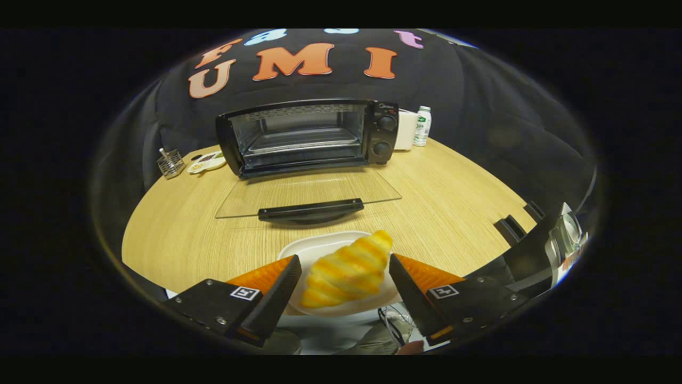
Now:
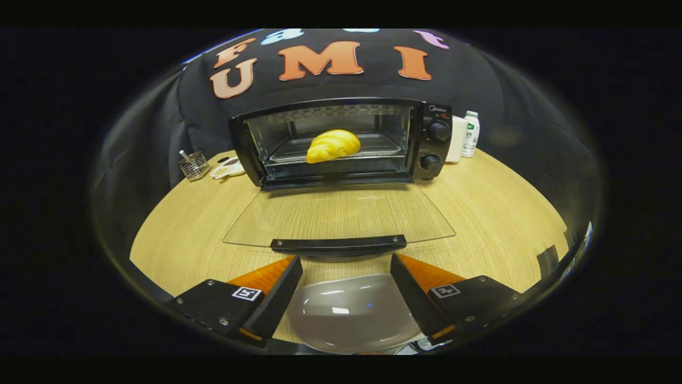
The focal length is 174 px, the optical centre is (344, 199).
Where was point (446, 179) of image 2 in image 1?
[399, 163]
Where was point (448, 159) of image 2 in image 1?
[399, 146]
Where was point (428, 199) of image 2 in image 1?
[381, 177]
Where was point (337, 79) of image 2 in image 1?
[306, 79]
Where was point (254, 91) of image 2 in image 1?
[227, 91]
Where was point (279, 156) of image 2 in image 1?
[256, 148]
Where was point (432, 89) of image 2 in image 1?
[393, 87]
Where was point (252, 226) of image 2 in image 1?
[237, 205]
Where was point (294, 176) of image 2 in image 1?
[269, 164]
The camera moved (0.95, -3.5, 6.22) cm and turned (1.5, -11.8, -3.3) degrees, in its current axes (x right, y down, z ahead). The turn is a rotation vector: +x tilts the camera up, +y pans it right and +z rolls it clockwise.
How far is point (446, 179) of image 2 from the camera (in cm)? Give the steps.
In image 1: (399, 163)
Lens distortion: too large to triangulate
Estimated depth ≈ 33.8 cm
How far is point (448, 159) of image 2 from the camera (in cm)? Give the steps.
In image 1: (399, 146)
Lens distortion: too large to triangulate
Estimated depth ≈ 39.5 cm
